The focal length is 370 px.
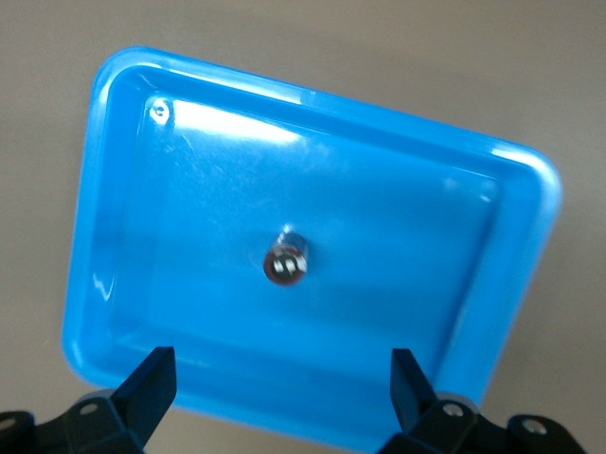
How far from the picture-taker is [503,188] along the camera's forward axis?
277 mm

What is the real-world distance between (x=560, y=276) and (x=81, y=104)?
0.406 metres

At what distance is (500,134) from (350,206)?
4.94 inches

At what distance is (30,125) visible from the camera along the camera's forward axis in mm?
286

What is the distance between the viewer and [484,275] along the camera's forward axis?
11.36 inches

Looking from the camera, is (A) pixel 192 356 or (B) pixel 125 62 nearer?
(B) pixel 125 62

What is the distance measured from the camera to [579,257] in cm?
29.5

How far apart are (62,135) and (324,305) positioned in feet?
0.822

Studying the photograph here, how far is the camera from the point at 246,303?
0.309m

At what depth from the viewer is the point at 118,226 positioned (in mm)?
294

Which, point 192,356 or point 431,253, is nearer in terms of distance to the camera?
point 431,253

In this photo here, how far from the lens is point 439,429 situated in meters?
0.096

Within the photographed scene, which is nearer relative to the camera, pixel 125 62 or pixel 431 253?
pixel 125 62

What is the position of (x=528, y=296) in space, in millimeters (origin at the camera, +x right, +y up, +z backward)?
(185, -54, -303)

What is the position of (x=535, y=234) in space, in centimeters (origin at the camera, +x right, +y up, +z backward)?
(16.4, -0.2, -26.0)

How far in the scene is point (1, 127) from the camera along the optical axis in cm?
28.7

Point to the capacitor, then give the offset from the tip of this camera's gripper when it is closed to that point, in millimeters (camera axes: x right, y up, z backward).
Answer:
[285, 260], offset (-4, 42, -93)

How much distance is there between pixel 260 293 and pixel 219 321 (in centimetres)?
4.4
